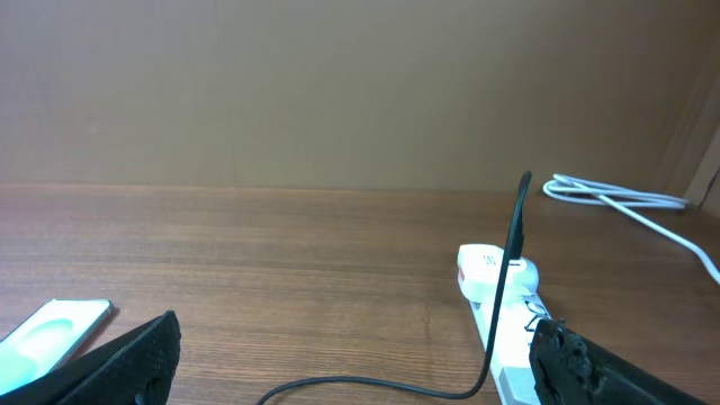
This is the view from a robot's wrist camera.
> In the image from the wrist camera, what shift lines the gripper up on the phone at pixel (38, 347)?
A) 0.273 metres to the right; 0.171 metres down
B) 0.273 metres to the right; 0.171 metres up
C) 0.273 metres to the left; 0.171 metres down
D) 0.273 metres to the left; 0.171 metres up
C
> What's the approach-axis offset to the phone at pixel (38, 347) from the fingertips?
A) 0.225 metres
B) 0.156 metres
B
